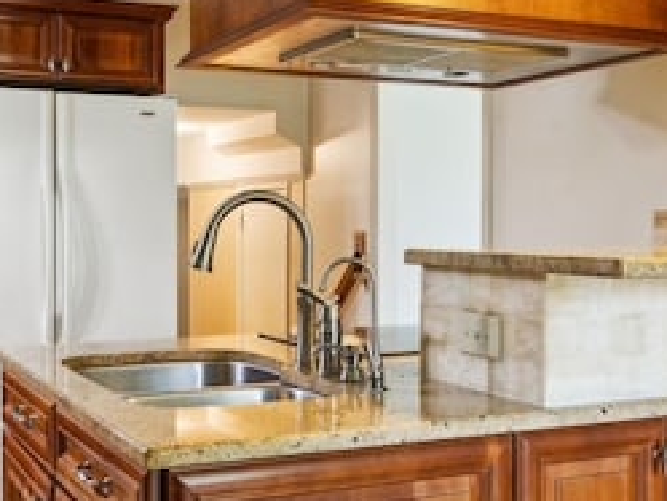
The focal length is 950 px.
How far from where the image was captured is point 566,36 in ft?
7.60

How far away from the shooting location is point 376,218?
198 inches

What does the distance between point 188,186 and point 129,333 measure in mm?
3118

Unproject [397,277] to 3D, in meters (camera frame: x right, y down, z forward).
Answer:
(0.34, 0.14, 5.20)

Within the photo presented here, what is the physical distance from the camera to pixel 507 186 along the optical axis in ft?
13.8

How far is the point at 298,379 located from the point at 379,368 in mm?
259

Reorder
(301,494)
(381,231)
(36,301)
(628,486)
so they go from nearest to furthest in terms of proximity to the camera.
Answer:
1. (301,494)
2. (628,486)
3. (36,301)
4. (381,231)

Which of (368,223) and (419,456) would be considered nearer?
(419,456)

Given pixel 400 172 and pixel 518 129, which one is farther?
pixel 400 172

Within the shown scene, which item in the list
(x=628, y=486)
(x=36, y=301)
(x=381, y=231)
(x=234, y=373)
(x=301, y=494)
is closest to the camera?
(x=301, y=494)

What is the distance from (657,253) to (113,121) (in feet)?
9.27

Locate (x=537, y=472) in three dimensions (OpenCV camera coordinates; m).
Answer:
(0.37, 0.41, 1.81)

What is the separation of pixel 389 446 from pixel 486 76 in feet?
4.86

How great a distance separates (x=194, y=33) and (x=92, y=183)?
170 centimetres

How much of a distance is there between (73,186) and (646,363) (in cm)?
280

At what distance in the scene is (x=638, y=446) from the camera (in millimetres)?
1912

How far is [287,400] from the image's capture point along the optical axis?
1960 mm

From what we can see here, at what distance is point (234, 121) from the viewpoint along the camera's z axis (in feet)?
19.9

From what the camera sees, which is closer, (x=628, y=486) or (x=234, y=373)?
(x=628, y=486)

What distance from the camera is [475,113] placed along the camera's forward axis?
17.1 feet

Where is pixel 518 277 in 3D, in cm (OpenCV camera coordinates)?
(36, 5, 190)

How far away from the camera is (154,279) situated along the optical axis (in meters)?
4.27

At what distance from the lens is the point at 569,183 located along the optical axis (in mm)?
3902
